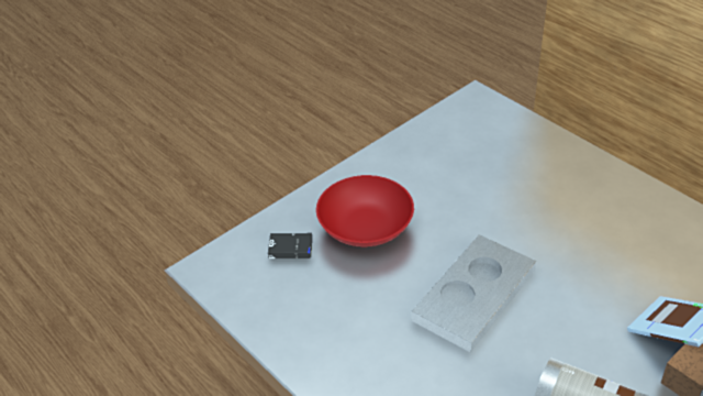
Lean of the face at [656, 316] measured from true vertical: 61 degrees
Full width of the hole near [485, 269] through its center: 40 millimetres
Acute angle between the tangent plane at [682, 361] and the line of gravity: 90 degrees
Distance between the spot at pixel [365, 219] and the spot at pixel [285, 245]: 114 millimetres
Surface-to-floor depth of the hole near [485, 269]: 11 millimetres
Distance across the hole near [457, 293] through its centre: 40 millimetres
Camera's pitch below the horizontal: 43 degrees
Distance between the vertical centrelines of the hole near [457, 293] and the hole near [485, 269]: 52 millimetres
